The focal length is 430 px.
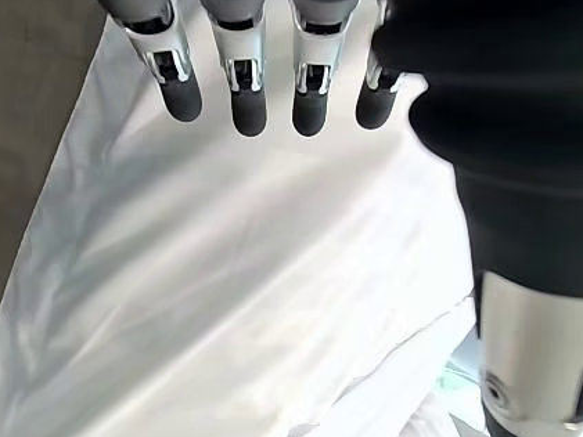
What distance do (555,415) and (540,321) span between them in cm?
2.2

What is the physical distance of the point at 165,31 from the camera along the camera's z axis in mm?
119

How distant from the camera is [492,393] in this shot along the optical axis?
8.8cm

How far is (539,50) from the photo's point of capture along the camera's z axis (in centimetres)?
5.5

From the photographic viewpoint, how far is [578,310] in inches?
2.85

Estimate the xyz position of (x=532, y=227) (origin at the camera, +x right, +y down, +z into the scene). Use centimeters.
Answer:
(3.9, 0.1, 7.0)

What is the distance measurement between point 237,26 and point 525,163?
10.1cm

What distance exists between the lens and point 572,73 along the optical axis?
55mm

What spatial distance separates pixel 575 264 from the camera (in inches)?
2.72

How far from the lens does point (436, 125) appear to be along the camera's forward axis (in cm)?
7.2

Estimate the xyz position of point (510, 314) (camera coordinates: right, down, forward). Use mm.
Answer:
(41, 18, 79)

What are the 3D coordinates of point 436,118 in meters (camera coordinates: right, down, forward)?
(0.024, -0.017, 0.072)

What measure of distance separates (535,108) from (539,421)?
0.063 meters

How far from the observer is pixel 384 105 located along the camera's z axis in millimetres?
164

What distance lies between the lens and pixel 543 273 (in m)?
0.072

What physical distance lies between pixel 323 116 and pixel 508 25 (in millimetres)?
124
